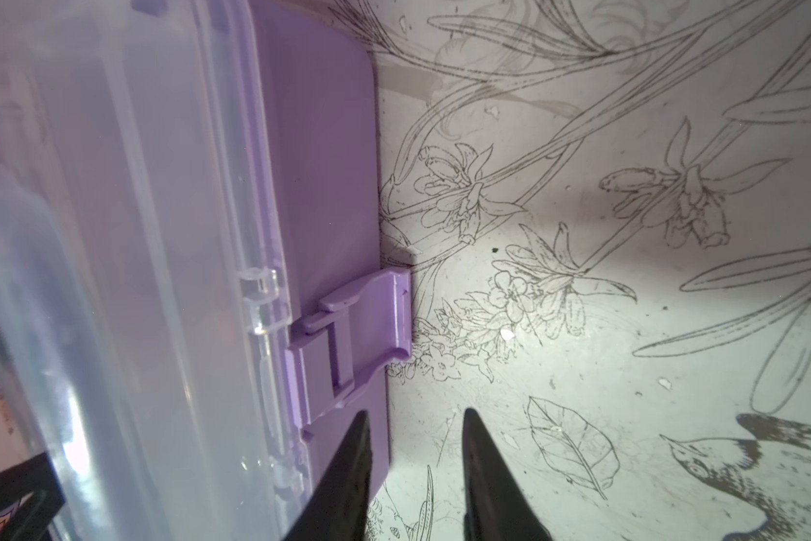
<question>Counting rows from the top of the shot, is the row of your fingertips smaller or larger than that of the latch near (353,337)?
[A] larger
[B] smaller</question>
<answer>A</answer>
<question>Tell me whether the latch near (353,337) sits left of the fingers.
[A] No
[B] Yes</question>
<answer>B</answer>
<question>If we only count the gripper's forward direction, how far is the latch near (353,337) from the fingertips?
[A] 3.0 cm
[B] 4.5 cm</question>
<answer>B</answer>
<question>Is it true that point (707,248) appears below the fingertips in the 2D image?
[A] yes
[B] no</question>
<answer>B</answer>
